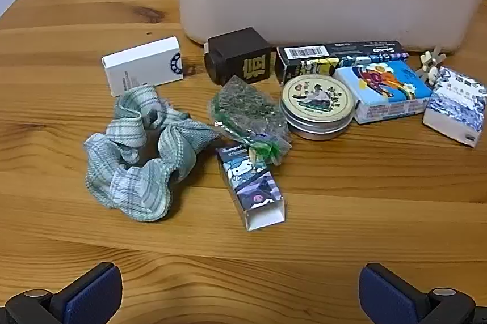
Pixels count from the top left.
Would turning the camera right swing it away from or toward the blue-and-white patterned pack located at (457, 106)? toward
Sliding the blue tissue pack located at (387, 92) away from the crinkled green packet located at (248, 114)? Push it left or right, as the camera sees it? right
